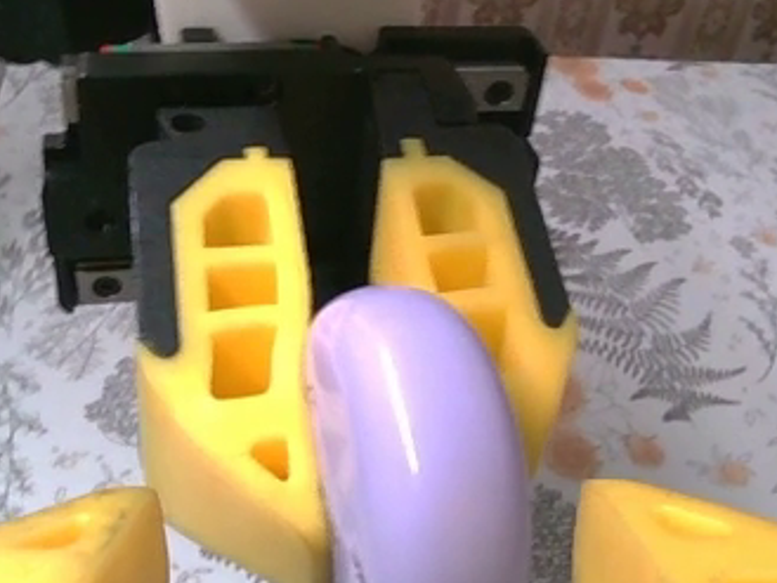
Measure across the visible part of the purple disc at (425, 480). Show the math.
Actual size ≈ 2.5 cm
Endpoints: (324, 492), (525, 469)
Apparent size = √((525 - 324)² + (492 - 469)²) = 202 px
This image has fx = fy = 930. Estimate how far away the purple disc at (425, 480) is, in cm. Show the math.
Depth = focal length × actual size / apparent size = 930 × 2.5 / 202 = 11.5 cm
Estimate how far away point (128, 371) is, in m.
0.465
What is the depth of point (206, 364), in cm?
12.8
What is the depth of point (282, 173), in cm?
14.9
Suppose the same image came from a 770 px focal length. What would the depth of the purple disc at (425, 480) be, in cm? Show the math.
Depth = focal length × actual size / apparent size = 770 × 2.5 / 202 = 9.5 cm
